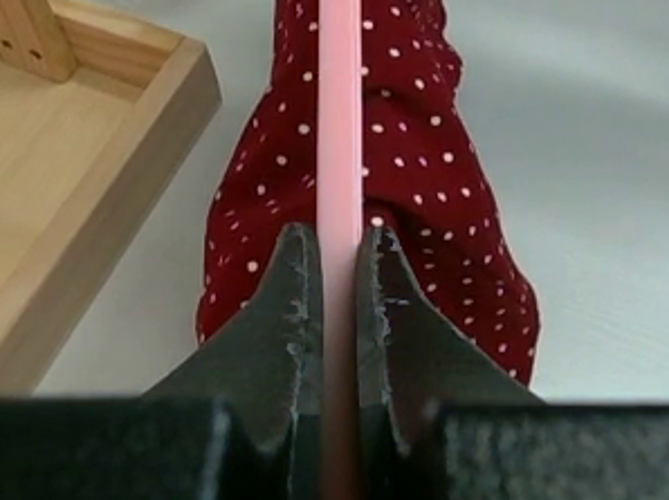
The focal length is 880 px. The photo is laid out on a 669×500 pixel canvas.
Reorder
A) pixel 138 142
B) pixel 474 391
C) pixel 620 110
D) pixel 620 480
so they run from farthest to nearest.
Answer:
pixel 620 110
pixel 138 142
pixel 474 391
pixel 620 480

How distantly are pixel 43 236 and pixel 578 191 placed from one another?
28.6 cm

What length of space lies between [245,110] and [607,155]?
0.703ft

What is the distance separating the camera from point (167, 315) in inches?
18.35

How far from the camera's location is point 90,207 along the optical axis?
44.0 centimetres

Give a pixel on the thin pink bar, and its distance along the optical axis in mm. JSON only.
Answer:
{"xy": [344, 3], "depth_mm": 151}

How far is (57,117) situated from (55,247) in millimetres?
125

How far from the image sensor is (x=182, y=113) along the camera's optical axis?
19.29 inches

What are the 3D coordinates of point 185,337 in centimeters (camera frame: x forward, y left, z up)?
(46.0, 7.6, -4.4)

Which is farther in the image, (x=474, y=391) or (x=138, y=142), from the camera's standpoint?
(x=138, y=142)

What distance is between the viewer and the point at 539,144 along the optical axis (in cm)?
50.6

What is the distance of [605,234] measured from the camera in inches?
18.78

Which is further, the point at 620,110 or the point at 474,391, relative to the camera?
the point at 620,110

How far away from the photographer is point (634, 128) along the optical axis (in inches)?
20.02

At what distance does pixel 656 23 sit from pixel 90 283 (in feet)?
1.249

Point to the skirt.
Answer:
(382,104)

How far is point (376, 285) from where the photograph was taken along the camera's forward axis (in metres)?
0.113

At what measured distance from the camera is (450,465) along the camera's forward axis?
3.6 cm

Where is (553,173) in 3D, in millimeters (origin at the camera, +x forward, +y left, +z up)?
(496, -125, 44)
